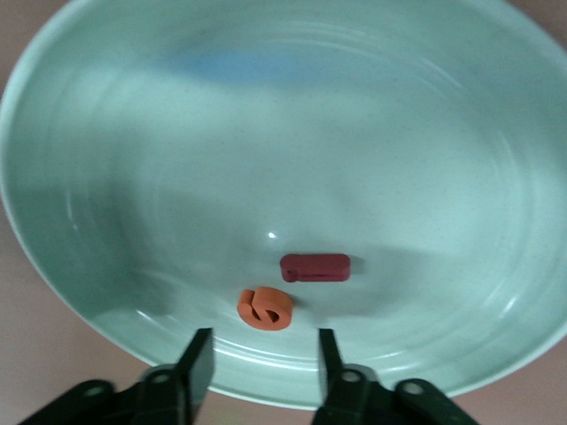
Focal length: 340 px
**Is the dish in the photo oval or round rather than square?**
Yes, the dish has a rounded outline.

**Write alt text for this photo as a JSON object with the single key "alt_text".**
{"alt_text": "A black gripper in front of a pale green dish holding a small dark red piece and a small orange piece shaped like a 6."}

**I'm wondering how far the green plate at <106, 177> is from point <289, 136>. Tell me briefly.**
Looks like 6 cm.

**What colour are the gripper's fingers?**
Black

